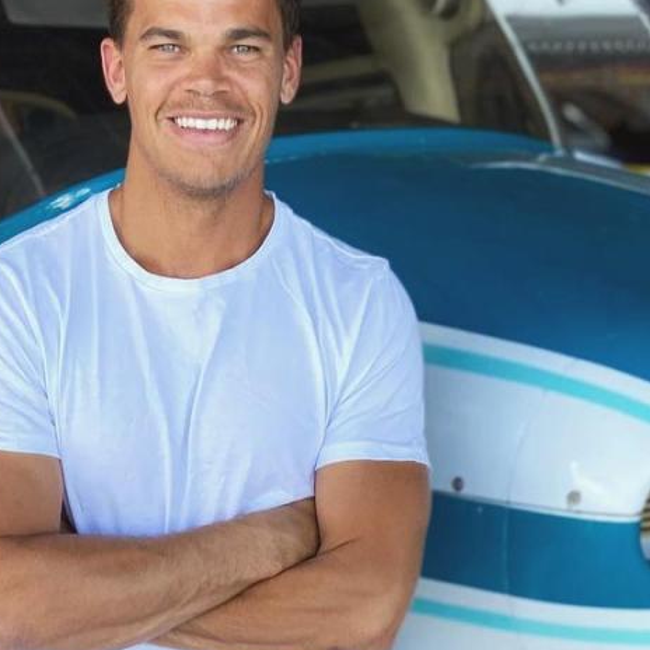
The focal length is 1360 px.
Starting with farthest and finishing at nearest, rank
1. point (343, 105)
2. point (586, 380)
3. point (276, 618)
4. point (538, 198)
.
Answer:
point (343, 105) > point (538, 198) > point (586, 380) > point (276, 618)

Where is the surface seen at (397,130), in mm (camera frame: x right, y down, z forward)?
(136, -368, 2586)

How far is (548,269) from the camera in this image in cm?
194

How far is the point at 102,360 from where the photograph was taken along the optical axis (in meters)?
1.43

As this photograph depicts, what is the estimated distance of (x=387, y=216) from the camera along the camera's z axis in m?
2.10

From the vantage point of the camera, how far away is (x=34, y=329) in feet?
4.67

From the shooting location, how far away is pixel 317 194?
217 cm

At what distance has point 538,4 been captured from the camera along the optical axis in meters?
3.37

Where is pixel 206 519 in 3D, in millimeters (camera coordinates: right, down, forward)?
(-126, 206, 1454)

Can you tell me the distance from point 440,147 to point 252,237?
3.63 ft

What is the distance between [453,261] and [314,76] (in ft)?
2.79

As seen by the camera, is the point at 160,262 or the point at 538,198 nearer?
the point at 160,262

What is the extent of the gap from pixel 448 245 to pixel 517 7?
58.7 inches

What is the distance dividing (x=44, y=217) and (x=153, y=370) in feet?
2.82

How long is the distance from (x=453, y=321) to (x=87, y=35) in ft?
3.80

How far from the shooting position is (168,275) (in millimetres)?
1487

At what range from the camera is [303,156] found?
7.65ft

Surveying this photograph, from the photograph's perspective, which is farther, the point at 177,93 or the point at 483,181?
the point at 483,181

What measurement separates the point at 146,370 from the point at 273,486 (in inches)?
7.4

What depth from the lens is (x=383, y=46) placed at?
2.90m

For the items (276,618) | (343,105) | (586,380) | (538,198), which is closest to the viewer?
(276,618)

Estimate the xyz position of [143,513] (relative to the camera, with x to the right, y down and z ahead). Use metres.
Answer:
(-0.19, 0.20, 1.45)

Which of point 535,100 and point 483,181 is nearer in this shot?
point 483,181
